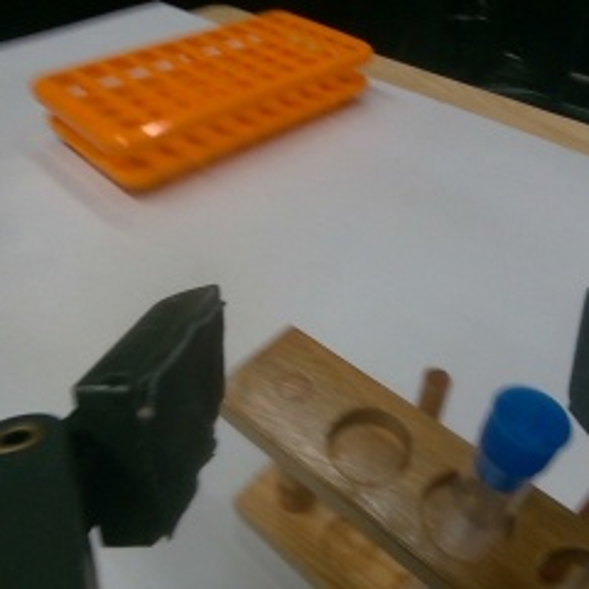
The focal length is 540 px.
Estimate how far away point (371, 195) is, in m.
0.375
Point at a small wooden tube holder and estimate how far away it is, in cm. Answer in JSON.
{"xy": [354, 445], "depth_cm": 14.4}
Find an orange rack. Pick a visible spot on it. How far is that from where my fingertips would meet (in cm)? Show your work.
Where the fingertips would meet: pixel (387, 325), depth ≈ 11.2 cm
Orange rack: pixel (160, 106), depth ≈ 35.8 cm
Forward = object depth − fingertip depth = 35.8 − 11.2 = 24.6 cm
Right of the fingertips ≈ -13.3 cm
Down from the fingertips ≈ -13.3 cm
Straight-line distance = √(forward² + right² + down²) = √(24.6² + (-13.3)² + (-13.3)²) = 31.0 cm
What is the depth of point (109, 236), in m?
0.332
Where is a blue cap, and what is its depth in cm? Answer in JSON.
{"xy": [536, 442], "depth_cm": 8.4}
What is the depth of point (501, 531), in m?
0.126
